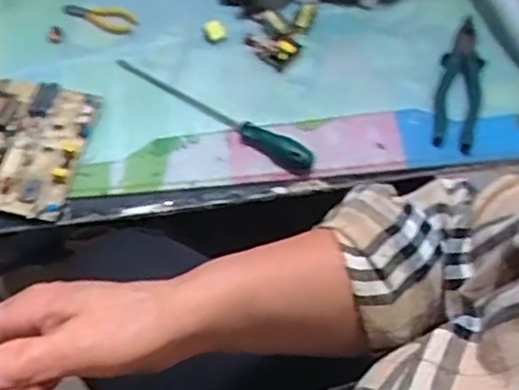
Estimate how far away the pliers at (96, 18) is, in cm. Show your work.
Edge pixels: (64, 13), (138, 23)
Actual span parallel to the image plane ≈ 10.4 cm
Span in pixels = √((138 - 64)² + (23 - 13)²) = 75 px
Focal length ≈ 650 px
Depth = focal length × actual span / span in pixels = 650 × 10.4 / 75 = 90.1 cm
